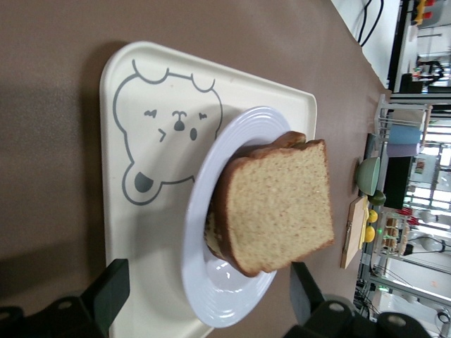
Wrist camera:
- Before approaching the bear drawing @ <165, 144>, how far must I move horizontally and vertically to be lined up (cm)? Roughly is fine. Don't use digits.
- Four centimetres left; eight centimetres up.
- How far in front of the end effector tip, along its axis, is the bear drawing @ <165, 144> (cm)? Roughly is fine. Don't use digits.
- Six centimetres.
